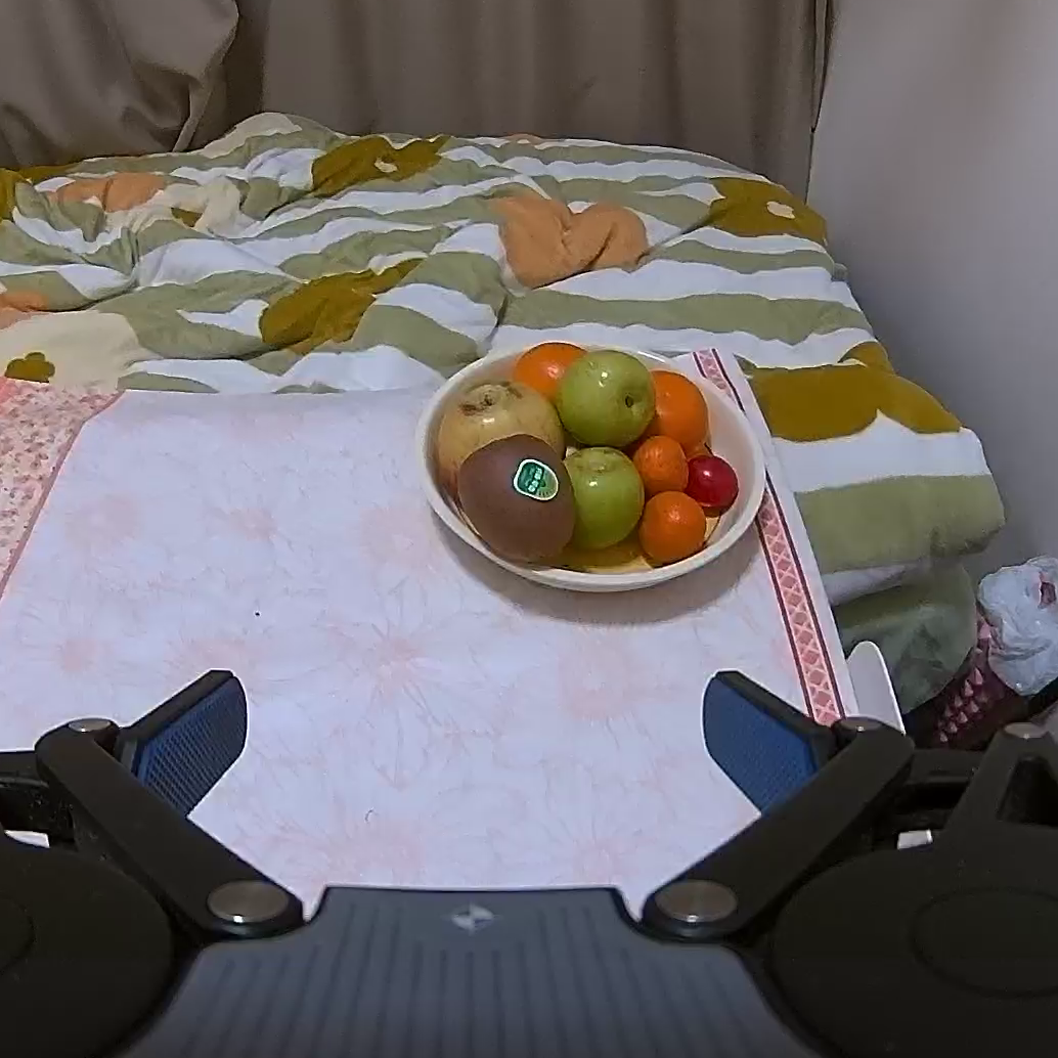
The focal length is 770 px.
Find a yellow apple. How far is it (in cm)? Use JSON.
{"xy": [495, 419], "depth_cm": 39.8}
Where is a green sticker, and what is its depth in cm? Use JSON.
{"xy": [537, 479], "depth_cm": 35.6}
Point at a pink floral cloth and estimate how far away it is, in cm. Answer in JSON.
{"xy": [275, 587], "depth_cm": 40.6}
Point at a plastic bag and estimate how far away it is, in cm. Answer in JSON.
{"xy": [1038, 608], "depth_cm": 67.0}
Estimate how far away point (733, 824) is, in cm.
30.7
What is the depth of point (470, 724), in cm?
34.8
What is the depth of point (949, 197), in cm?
86.0
